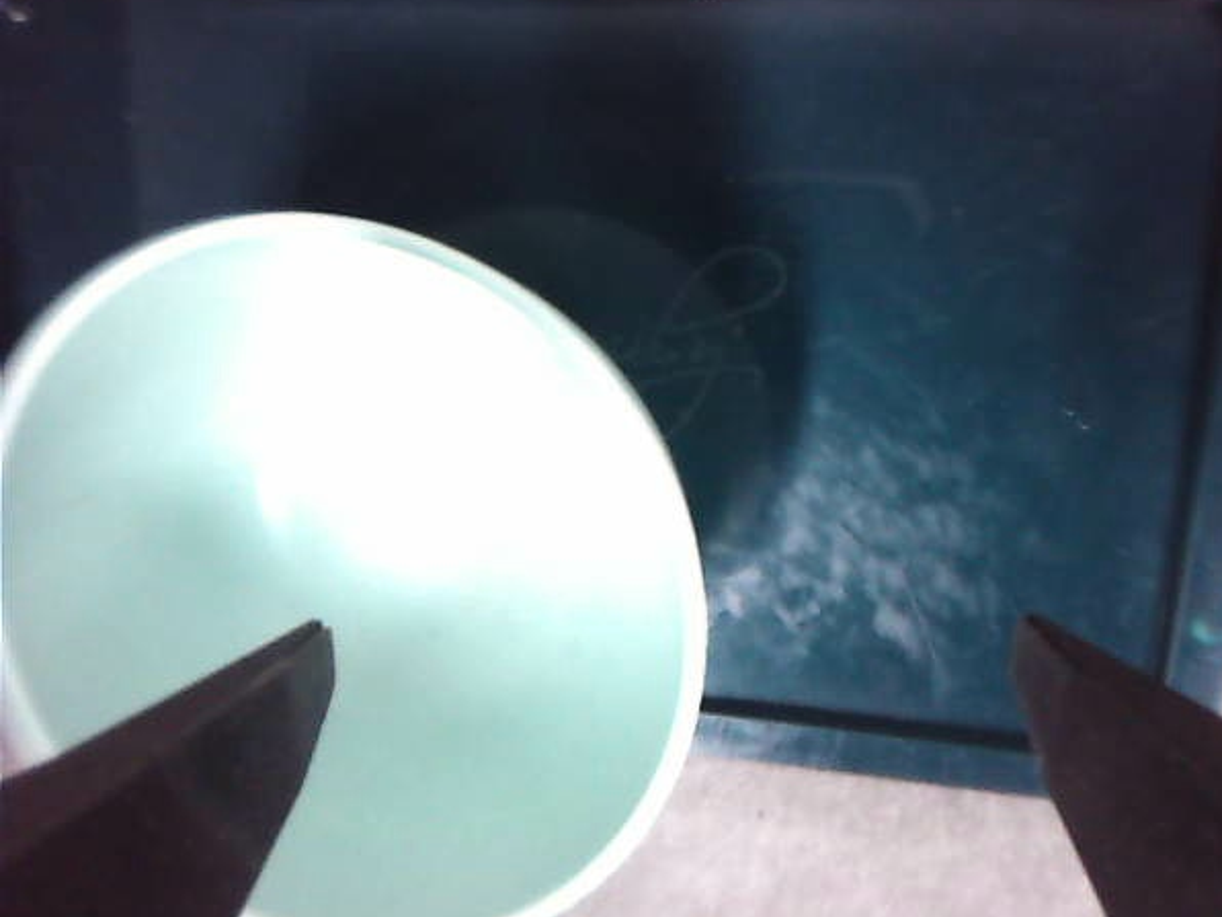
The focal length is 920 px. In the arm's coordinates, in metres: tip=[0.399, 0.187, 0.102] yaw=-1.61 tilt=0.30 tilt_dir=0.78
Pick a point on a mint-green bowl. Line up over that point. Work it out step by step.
Mint-green bowl: pixel (279, 419)
Spot straight below the gripper: (694, 619)
Offset right in the image: about -0.088 m
Offset up in the image: about 0.021 m
Image right, in the arm's axes = (cos(yaw), sin(yaw)) = (cos(-1.61), sin(-1.61)) = (-0.039, -0.999)
Image up, in the arm's axes = (-sin(yaw), cos(yaw)) = (0.999, -0.039)
Move = offset right * image right + offset up * image up = -0.088 * (-0.039, -0.999) + 0.021 * (0.999, -0.039) = (0.024, 0.087) m
New position = tip + move = (0.399, 0.187) + (0.024, 0.087) = (0.423, 0.274) m
Distance to move = sqrt(0.024^2 + 0.087^2) = 0.090 m
Lined up before moving (within 0.02 m)? 0.090 >= 0.02, so no
